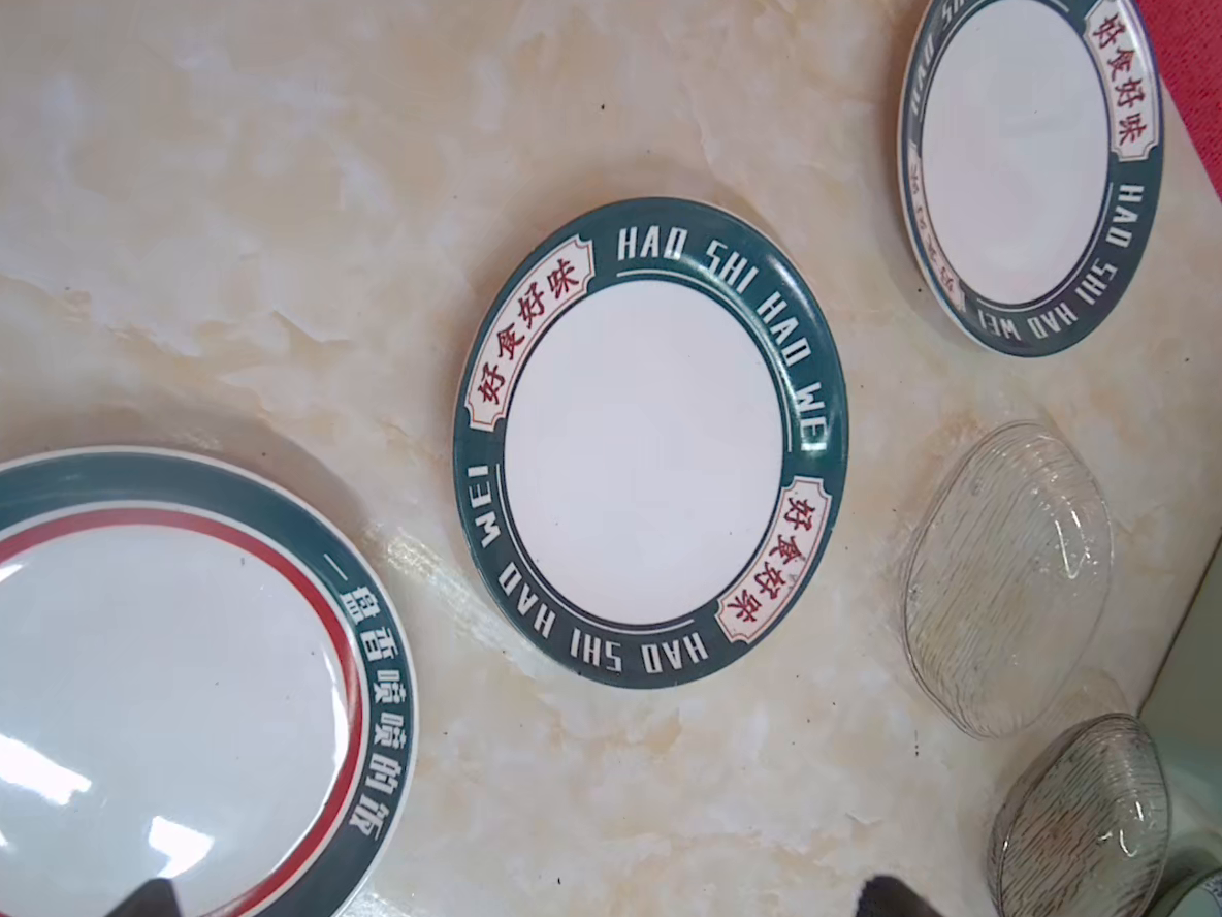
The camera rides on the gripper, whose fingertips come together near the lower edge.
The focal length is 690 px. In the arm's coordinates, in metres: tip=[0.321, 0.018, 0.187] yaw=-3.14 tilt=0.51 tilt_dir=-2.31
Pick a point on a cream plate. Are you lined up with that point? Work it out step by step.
Cream plate: at (93, 684)
Where the gripper would land: (353, 622)
Gap right in the picture ≈ -0.083 m
Gap up in the picture ≈ -0.015 m
Picture right, in the arm's axes = (cos(yaw), sin(yaw)) = (cos(-3.14), sin(-3.14)) = (-1.000, -0.002)
Picture up, in the arm's axes = (-sin(yaw), cos(yaw)) = (0.002, -1.000)
Move = gap right × picture right + gap up × picture up = -0.083 × (-1.000, -0.002) + (-0.015) × (0.002, -1.000) = (0.083, 0.015) m
Goal = tip + move = (0.321, 0.018) + (0.083, 0.015) = (0.404, 0.033) m
Length of the move = √(0.083² + 0.015²) = 0.084 m
Lined up (within 0.02 m)? 0.084 ≥ 0.02, so no
